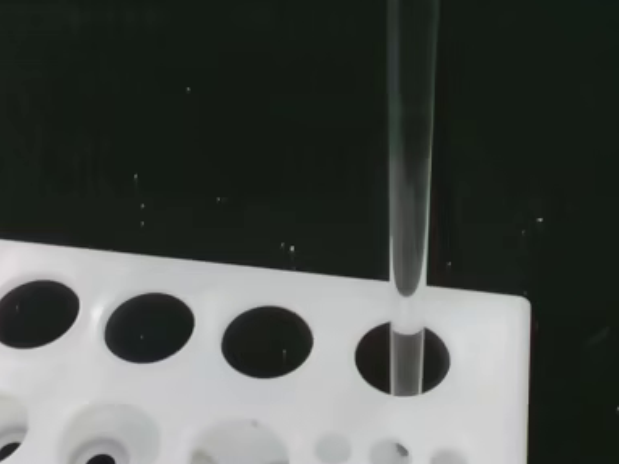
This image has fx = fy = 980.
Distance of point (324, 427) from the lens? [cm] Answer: It's roughly 21.4 cm from the lens.
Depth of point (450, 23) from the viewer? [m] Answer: The camera is 0.438 m from point (450, 23).
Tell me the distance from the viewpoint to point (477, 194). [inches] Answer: Point (477, 194) sits about 14.8 in away.
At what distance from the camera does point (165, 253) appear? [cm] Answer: It's roughly 36.1 cm from the lens.
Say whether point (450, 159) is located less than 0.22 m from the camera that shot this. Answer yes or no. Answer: No.
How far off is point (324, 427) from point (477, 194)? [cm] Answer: Just about 18.1 cm.
